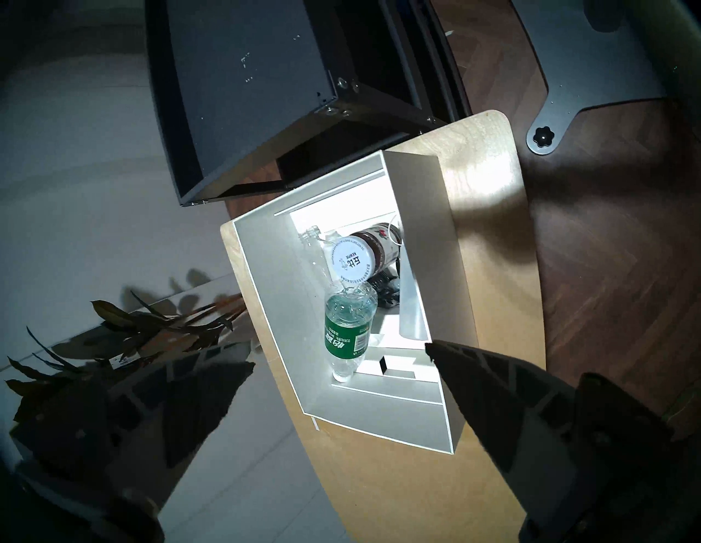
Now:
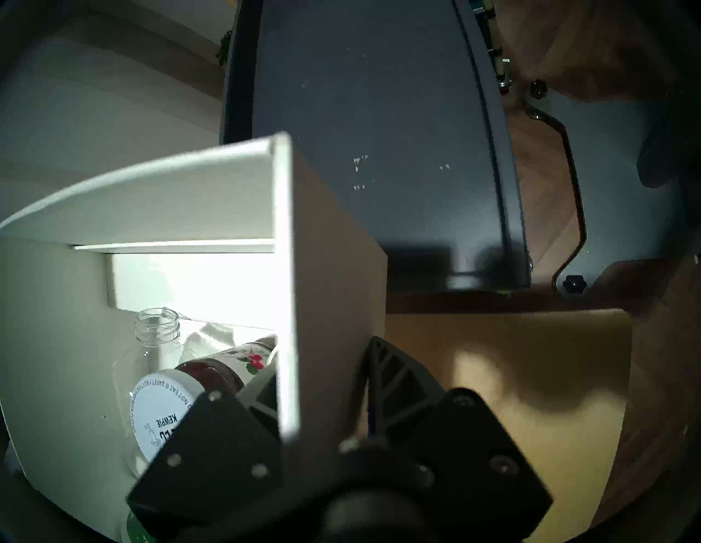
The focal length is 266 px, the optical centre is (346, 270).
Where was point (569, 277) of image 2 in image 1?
[537, 131]
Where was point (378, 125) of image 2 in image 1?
[250, 26]
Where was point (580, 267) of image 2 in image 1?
[546, 118]
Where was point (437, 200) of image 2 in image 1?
[296, 64]
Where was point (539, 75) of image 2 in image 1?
out of view
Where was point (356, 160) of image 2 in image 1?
[243, 59]
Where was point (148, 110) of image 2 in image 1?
[111, 92]
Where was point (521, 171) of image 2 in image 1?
[474, 36]
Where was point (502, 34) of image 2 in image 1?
out of view
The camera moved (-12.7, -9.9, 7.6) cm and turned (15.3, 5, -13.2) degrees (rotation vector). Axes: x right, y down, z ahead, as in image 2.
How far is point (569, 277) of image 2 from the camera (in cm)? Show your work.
In image 1: (537, 131)
Lens distortion: too large to triangulate
Estimated depth ≈ 72.9 cm
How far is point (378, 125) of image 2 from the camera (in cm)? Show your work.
In image 1: (250, 26)
Lens distortion: too large to triangulate
Estimated depth ≈ 29.7 cm
